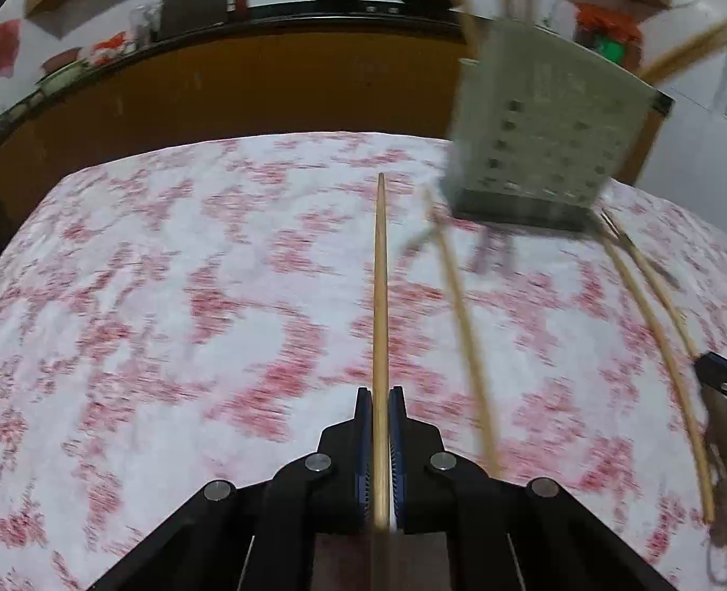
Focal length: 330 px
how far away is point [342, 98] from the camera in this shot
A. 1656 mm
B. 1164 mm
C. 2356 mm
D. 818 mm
B
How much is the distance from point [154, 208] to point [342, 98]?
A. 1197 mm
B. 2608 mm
A
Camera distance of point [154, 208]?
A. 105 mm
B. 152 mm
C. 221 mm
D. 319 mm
C
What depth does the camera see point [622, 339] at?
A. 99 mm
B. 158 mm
B
